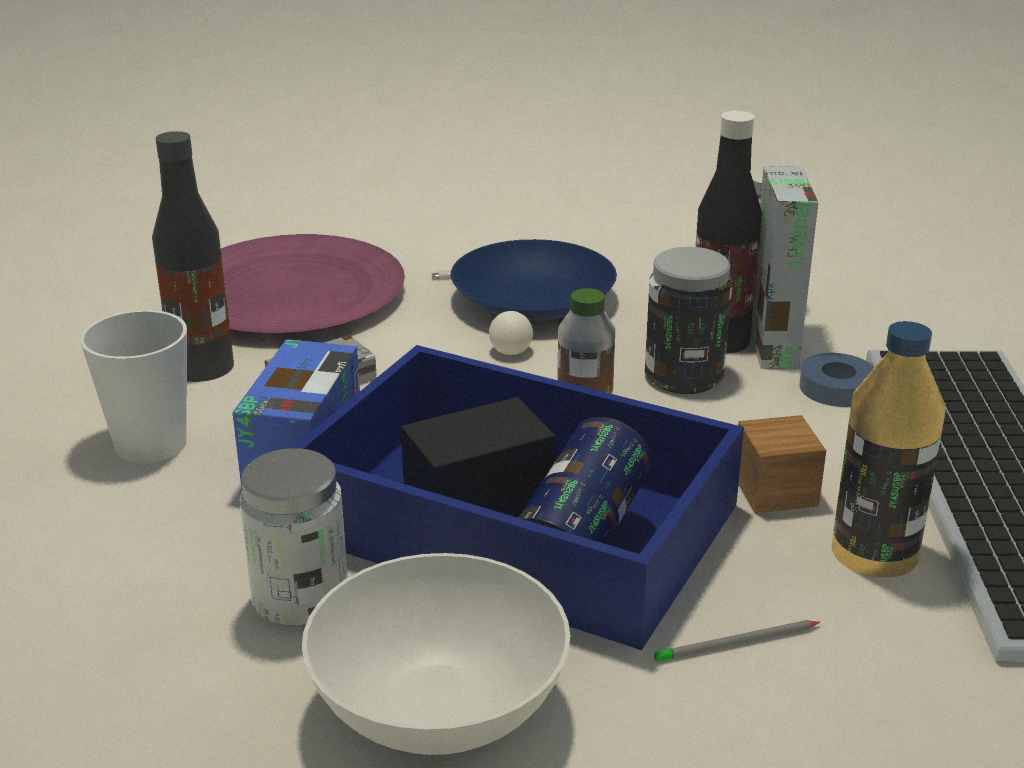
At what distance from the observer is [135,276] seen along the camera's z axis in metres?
1.504

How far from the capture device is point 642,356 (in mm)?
1345

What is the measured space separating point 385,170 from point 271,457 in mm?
864

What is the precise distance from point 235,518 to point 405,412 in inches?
7.01

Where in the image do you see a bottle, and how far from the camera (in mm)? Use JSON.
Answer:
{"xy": [191, 262], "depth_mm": 1243}

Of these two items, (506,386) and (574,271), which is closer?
(506,386)

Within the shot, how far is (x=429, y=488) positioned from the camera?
1.044m

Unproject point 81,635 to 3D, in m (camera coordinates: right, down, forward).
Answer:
(-0.308, 0.180, 0.986)

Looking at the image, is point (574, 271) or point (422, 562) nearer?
point (422, 562)

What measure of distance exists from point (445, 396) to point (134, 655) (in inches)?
14.31

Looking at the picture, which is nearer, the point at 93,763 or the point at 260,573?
the point at 93,763

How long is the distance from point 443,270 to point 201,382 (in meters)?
0.318

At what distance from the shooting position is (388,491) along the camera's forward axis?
40.05 inches

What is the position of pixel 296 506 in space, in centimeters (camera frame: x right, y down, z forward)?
(-14.7, 8.3, 94.0)

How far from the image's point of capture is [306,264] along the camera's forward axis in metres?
1.520

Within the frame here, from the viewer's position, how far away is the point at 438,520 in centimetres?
100.7

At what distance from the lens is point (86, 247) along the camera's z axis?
157.1 cm

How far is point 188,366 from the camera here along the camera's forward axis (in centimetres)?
129.5
